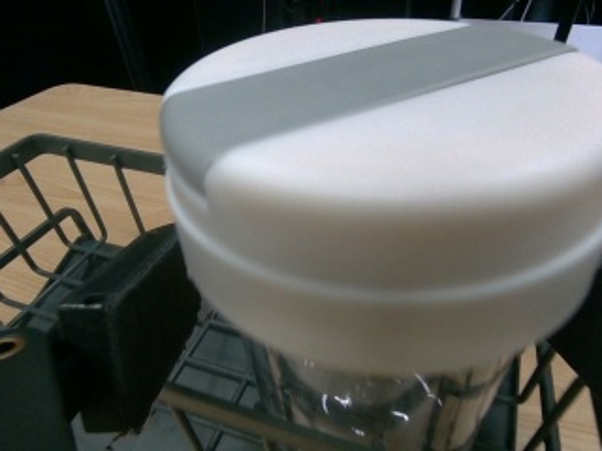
Query: depth from camera for the point at [110, 200]
Report lengths in millimetres. No need to be exact. Leave out the unit.
Result: 332
Query: Please verify whether the lens is less than 200 millimeters from the point at [170, 342]. True or false?
Result: true
Query: Compute the norm of the vector from the point at [142, 211] to the point at [145, 359]. Report lengths in millimetres. No need to be exact. Leave out the unit.
Result: 267
Query: Which of the two, the point at [142, 211] or the point at [136, 153], is further from the camera?
Result: point at [142, 211]
Query: How much further from the lens than the point at [145, 359] is the point at [104, 98], in millimetres? No need to be exact. Leave out the unit.
Result: 431
Query: Can you tell how far the point at [569, 380] is from the camera, in millimetres? No need to be exact. Leave out the unit.
Result: 191
Query: How distant is the point at [104, 98] from the point at [569, 380], in millimetres? No need to be exact. Leave out the unit.
Result: 532
